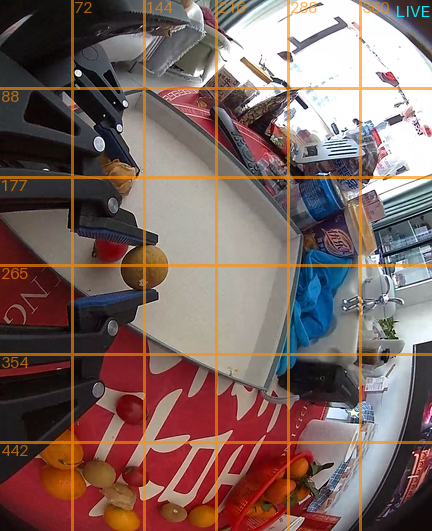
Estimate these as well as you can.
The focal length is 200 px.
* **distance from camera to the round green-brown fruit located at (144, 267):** 4.1 inches
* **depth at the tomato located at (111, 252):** 4.9 inches
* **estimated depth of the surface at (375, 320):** 7.0 inches
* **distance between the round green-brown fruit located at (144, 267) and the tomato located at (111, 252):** 1.4 inches
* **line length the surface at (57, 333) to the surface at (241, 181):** 9.6 inches
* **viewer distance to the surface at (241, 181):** 9.3 inches
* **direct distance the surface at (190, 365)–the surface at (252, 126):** 18.8 inches
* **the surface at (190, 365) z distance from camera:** 6.4 inches
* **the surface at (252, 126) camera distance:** 14.9 inches
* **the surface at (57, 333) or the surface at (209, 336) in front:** The surface at (57, 333)
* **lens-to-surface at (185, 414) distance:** 5.8 inches
